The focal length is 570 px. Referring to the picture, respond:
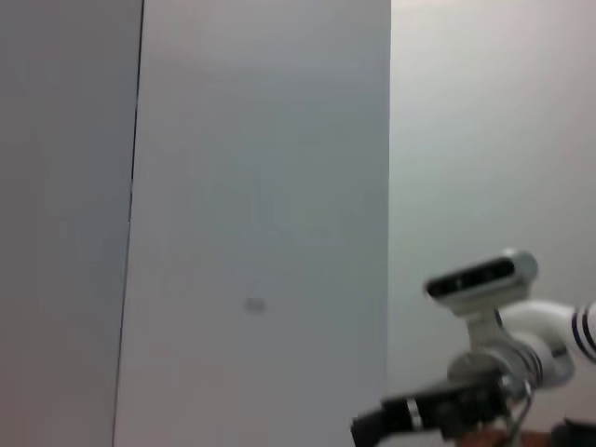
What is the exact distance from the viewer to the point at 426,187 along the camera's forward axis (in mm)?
1771

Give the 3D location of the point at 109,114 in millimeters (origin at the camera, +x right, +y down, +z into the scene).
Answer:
(-259, -160, 812)

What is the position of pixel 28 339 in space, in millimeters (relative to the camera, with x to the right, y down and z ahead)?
(-295, 126, 641)

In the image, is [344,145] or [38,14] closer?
[38,14]

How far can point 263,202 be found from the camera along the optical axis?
0.884m

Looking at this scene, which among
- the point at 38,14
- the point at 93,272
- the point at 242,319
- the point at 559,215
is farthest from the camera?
the point at 559,215

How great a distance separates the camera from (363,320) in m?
0.860

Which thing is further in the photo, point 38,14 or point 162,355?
point 162,355

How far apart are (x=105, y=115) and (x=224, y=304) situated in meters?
0.324

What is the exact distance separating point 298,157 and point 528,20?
49.04 inches

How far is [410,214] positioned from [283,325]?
100.7 centimetres

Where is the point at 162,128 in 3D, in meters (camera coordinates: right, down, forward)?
(-0.205, -0.156, 0.902)

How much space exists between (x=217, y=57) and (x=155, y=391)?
20.83 inches

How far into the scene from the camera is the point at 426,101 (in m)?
1.773

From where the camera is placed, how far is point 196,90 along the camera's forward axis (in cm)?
90.9

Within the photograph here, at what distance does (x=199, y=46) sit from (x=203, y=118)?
12.1 cm

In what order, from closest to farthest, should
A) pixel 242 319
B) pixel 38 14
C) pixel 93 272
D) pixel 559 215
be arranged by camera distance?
pixel 38 14
pixel 93 272
pixel 242 319
pixel 559 215

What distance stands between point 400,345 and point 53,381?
1274 mm

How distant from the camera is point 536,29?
69.34 inches

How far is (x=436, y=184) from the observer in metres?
1.771

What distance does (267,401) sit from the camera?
2.773ft

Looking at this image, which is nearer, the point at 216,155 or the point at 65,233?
the point at 65,233

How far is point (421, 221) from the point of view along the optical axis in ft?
5.802
